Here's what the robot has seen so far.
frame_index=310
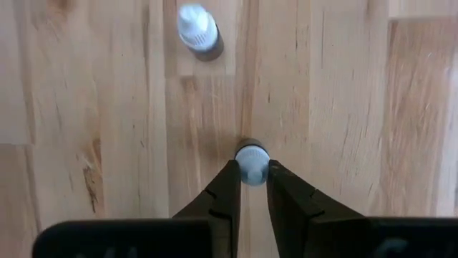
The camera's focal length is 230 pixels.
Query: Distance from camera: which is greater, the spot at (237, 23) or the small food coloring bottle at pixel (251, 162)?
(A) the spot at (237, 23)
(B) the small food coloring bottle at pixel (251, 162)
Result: (A)
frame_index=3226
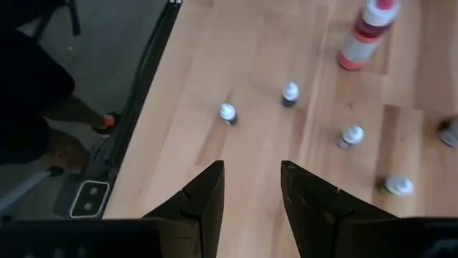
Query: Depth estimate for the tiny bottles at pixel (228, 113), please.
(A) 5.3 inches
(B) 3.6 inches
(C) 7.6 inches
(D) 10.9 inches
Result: (D)
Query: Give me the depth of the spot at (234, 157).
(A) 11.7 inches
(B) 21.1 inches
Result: (A)
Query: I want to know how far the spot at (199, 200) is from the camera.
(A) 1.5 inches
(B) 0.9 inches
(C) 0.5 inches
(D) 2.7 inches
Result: (D)
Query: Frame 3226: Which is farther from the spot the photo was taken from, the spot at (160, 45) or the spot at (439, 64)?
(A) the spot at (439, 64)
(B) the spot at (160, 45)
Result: (B)
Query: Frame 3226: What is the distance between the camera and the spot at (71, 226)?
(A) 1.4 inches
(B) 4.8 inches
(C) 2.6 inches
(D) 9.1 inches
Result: (A)
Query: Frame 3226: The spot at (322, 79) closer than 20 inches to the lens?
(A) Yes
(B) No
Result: (A)
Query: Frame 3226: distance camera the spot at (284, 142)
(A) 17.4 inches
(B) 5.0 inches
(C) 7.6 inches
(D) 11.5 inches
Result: (D)
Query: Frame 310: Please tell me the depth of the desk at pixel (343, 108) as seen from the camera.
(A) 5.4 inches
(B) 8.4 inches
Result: (A)
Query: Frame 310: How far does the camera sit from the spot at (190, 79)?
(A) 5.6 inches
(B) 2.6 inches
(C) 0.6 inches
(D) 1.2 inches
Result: (A)
